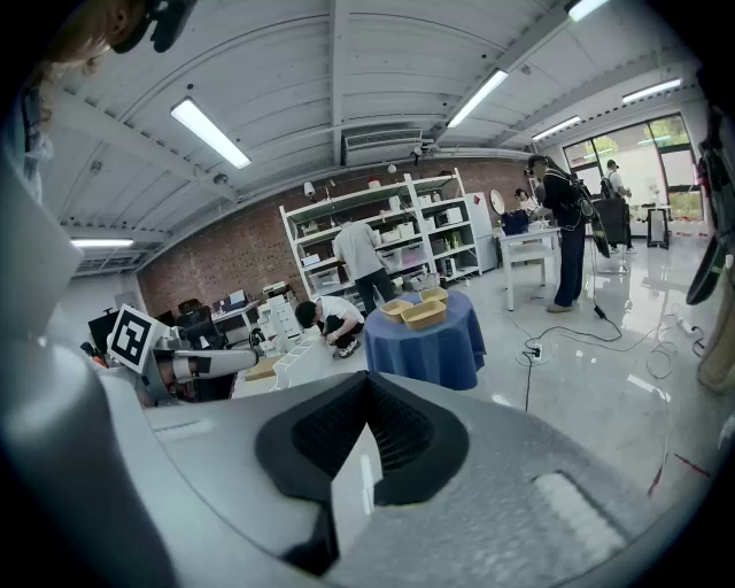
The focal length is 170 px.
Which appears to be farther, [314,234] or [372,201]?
[372,201]

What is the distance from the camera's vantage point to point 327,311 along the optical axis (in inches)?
67.18

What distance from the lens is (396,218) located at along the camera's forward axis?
2.84 meters

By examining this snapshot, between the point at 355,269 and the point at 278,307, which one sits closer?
the point at 355,269

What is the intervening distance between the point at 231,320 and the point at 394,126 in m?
4.51

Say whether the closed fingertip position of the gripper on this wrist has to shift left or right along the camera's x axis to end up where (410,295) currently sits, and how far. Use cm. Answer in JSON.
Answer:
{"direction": "right", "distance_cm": 25.7}

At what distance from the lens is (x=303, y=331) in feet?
8.66

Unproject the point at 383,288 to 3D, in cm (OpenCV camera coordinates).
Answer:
(17.4, 0.6, 199.1)

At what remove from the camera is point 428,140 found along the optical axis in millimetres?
2522

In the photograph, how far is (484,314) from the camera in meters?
1.67

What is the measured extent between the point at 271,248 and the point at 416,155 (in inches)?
117.75

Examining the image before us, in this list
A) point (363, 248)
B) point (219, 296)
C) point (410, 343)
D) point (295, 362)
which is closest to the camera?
point (410, 343)

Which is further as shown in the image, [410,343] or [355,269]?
[355,269]

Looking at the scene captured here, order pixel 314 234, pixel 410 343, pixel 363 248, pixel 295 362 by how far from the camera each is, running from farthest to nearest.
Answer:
pixel 314 234
pixel 363 248
pixel 295 362
pixel 410 343

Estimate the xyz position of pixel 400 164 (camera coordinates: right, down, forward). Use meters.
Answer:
(0.620, -2.369, 2.905)

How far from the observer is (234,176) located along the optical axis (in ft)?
6.95

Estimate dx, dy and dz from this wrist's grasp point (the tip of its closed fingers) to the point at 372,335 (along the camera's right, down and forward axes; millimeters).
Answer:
(26, 138, 577)

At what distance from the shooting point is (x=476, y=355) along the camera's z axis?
0.66 meters

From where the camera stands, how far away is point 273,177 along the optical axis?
2.59 m

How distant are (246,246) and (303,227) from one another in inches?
53.06

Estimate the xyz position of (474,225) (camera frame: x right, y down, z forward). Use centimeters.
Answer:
(189.3, -110.9, 270.5)

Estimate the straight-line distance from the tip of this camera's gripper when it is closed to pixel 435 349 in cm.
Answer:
53.9

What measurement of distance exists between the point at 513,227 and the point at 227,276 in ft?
14.12

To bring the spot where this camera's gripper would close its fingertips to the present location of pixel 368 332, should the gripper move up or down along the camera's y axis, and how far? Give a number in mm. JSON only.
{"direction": "down", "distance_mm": 135}

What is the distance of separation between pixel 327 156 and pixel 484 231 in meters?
3.08

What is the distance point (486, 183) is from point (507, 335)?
12.479 ft

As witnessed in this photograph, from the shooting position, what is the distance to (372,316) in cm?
87.8
